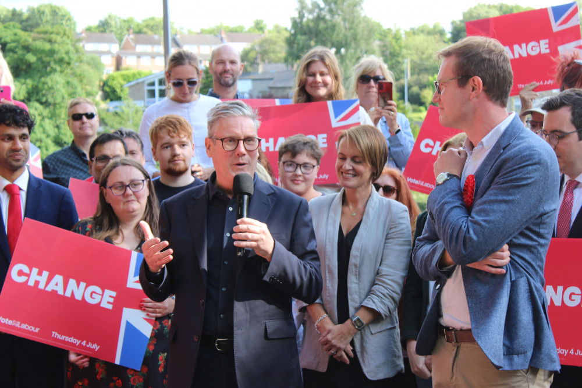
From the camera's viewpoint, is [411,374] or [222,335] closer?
[222,335]

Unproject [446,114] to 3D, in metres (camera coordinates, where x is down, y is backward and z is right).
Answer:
(-0.39, -2.64, 0.76)

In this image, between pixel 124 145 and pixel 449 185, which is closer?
pixel 449 185

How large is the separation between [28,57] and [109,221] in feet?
136

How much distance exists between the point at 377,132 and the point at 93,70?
5781 centimetres

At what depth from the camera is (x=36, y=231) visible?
143 inches

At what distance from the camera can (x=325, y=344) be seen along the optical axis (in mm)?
3541

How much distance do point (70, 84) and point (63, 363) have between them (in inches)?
1645

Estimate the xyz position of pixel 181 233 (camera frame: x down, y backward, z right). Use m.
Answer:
(0.21, -2.91, -0.59)

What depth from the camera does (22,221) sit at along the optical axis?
407 cm

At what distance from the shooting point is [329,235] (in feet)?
12.4

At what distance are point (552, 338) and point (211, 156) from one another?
196 cm

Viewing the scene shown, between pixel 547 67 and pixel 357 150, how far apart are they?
11.2 feet

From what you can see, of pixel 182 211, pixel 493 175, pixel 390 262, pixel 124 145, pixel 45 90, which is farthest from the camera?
pixel 45 90

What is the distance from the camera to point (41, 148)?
34281 mm

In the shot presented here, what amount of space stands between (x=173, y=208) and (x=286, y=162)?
191cm

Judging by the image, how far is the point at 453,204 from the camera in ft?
7.98

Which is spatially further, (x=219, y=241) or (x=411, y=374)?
(x=411, y=374)

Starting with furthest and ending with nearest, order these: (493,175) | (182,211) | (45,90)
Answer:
(45,90)
(182,211)
(493,175)

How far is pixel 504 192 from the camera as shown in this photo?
92.8 inches

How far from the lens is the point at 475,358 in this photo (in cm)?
254

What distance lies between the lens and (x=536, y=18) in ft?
20.0

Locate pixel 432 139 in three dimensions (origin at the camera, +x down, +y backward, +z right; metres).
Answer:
(-0.61, -6.08, 1.59)
